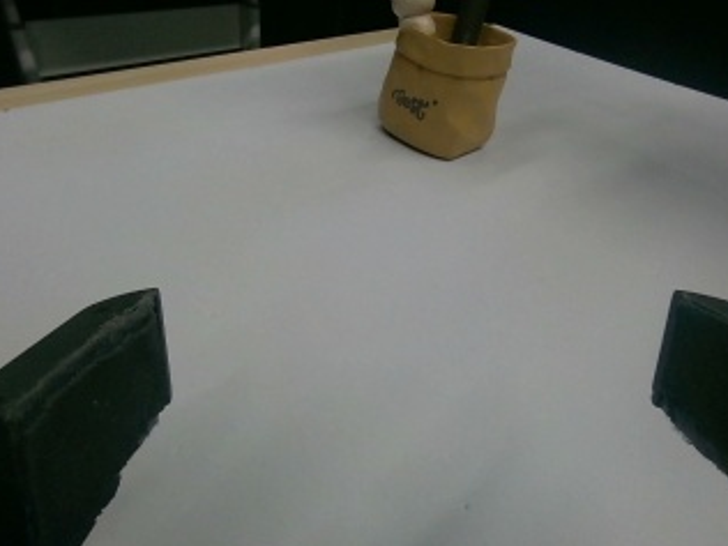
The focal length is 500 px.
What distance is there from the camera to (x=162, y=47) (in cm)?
168.6

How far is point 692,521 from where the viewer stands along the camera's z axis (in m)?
0.17

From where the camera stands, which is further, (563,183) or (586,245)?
(563,183)

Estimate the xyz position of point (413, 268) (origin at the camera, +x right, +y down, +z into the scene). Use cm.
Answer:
(2.5, -0.2, 25.8)

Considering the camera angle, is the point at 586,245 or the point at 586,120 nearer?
the point at 586,245

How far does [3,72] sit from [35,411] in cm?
169.9

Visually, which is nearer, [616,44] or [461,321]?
[461,321]

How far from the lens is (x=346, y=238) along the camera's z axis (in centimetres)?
27.1

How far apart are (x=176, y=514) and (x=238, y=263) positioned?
0.12 meters

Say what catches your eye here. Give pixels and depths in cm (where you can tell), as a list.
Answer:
- dark brown slim utensil (471, 17)
- tan pouch-shaped holder (448, 95): 32.2 cm

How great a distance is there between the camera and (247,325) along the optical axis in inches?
8.46

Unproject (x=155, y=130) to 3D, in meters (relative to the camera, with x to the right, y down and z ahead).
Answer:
(-0.141, -0.097, 0.339)

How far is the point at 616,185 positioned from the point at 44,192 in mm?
365

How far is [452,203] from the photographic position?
0.31 metres

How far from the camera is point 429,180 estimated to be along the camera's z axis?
32.9 cm

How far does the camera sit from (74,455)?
6.1cm

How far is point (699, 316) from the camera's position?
79 mm

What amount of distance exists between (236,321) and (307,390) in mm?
47
